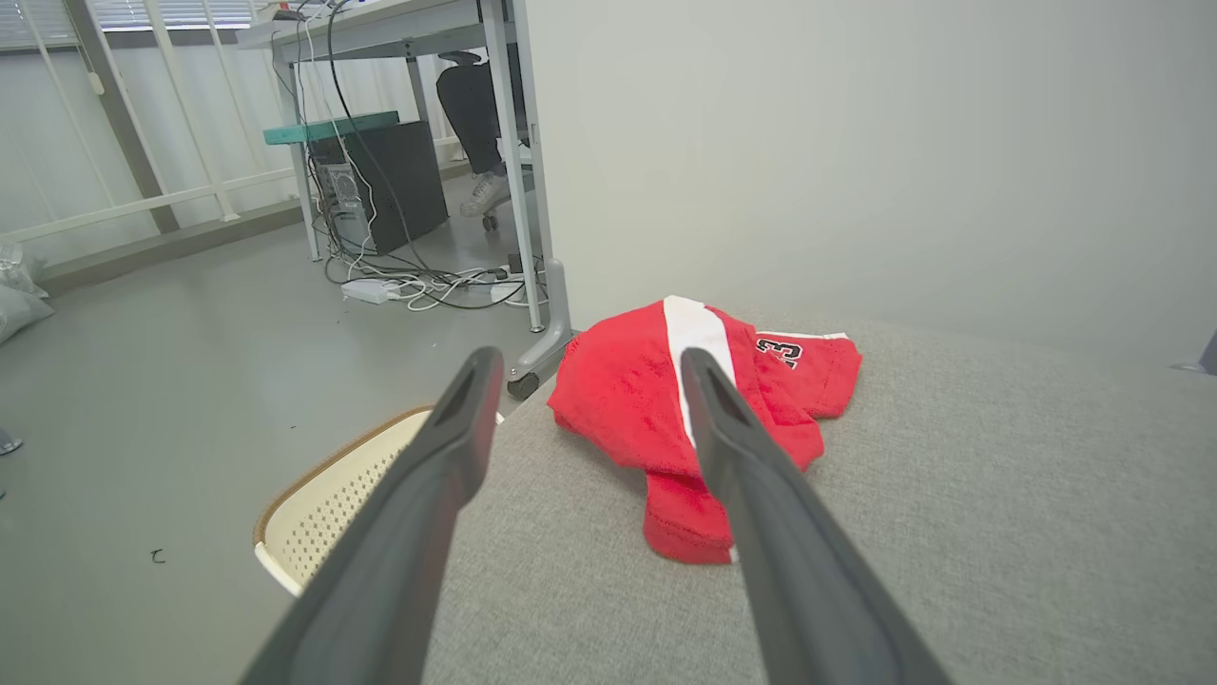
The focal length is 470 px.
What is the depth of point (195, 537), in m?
0.73
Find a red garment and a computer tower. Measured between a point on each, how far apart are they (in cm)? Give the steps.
Red garment: pixel (619, 402), depth ≈ 28.3 cm
Computer tower: pixel (399, 144), depth ≈ 174.5 cm
Difference in the image plane ≈ 109.7 cm
Depth difference = 174.5 − 28.3 = 146.2 cm
Distance = √(difference in the image plane² + depth difference²) = √(109.7² + 146.2²) = 182.8 cm
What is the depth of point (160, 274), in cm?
192.3
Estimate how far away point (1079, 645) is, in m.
0.17
